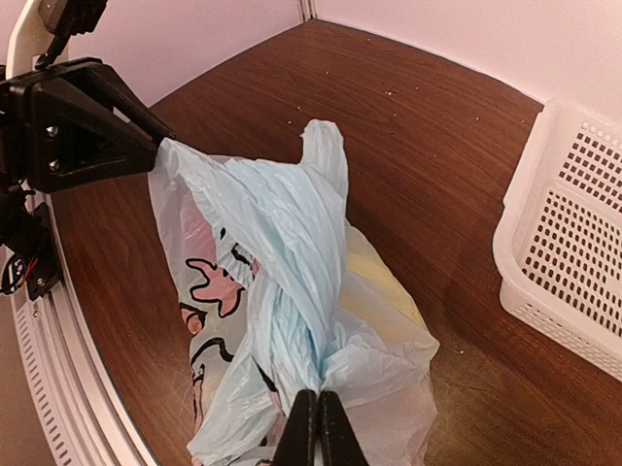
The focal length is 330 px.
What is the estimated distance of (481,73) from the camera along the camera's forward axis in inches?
19.11

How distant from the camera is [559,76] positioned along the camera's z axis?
391mm

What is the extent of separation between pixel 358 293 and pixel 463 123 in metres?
0.375

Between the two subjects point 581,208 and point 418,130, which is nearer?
point 581,208

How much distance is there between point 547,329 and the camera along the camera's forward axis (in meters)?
0.224

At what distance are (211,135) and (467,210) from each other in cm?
37.1

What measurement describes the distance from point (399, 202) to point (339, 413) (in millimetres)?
300

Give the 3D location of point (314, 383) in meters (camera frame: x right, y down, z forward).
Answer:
(0.000, 0.044, 0.088)

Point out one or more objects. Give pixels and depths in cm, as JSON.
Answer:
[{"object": "knot", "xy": [296, 257], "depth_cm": 10.6}]

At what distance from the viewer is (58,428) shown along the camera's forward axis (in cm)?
24.2

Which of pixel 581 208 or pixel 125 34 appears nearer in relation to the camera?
pixel 581 208

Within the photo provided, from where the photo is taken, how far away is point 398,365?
109 mm

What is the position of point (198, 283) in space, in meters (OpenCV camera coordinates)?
(-0.079, 0.036, 0.211)

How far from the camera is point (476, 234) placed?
319 mm

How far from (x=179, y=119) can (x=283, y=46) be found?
279 millimetres

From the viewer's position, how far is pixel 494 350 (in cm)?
25.2

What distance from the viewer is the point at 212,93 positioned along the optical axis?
0.540 metres

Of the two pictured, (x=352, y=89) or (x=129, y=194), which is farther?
(x=352, y=89)
